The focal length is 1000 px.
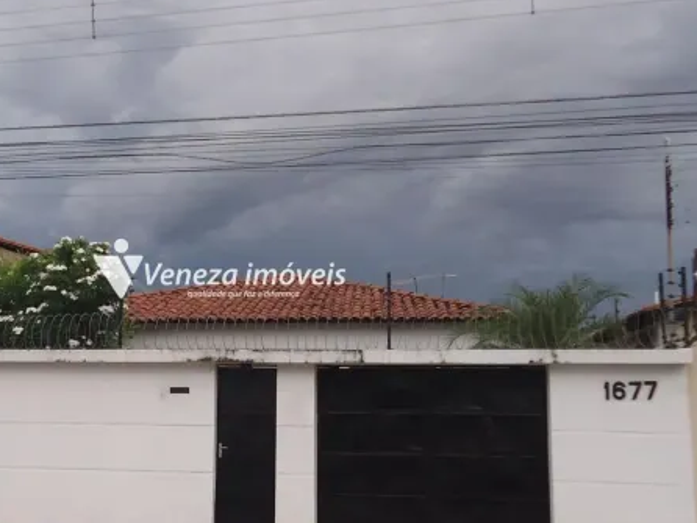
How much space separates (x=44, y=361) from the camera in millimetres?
12966

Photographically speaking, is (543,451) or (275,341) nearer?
(543,451)

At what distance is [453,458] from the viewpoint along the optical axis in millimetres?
12684

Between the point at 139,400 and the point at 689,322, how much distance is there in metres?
7.13

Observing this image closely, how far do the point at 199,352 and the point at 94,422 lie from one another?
172 centimetres

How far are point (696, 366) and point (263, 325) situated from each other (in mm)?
12183

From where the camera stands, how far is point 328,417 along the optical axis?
505 inches

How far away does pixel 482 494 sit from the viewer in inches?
496

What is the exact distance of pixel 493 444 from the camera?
12700mm

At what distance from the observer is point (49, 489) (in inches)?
505

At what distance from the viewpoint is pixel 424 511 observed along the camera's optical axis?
496 inches

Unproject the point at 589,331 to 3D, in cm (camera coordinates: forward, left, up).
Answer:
(1362, -313, -93)

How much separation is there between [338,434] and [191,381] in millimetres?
2012

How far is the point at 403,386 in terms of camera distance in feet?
42.1

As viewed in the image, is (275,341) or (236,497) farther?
(275,341)

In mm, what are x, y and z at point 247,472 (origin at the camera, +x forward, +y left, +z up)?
(12687, 1290, -2700)

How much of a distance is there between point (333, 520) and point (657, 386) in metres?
4.22

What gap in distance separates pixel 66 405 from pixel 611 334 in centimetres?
743

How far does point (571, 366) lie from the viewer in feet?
41.5

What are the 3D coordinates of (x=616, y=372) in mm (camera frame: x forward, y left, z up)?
(12555, -3193, -1345)
